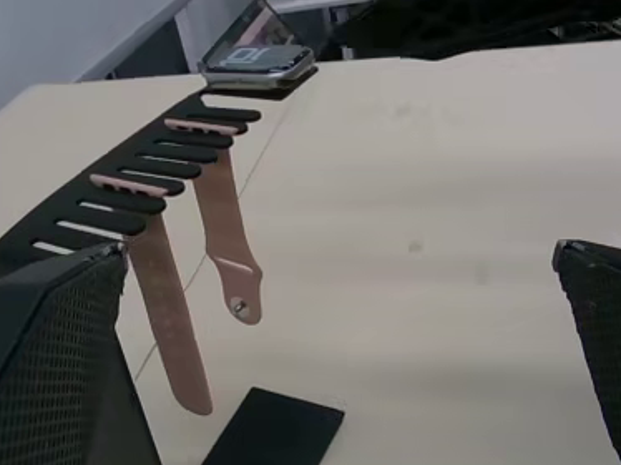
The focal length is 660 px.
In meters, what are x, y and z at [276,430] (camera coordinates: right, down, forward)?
(-0.017, 0.099, 0.331)

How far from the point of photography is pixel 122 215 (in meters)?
0.19

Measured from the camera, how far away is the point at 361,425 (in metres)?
0.33

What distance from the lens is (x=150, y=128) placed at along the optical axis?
233 mm

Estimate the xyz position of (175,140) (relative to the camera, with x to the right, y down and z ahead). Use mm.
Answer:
(-47, -31, 223)

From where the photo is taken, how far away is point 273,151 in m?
0.58

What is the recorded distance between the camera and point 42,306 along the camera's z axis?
0.237 feet

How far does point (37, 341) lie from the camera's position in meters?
0.07

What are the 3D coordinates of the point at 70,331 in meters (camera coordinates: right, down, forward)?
(-0.029, 0.012, 0.079)

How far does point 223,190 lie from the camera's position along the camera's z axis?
0.22 m

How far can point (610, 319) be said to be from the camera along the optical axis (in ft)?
0.29

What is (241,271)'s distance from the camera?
24.4 centimetres
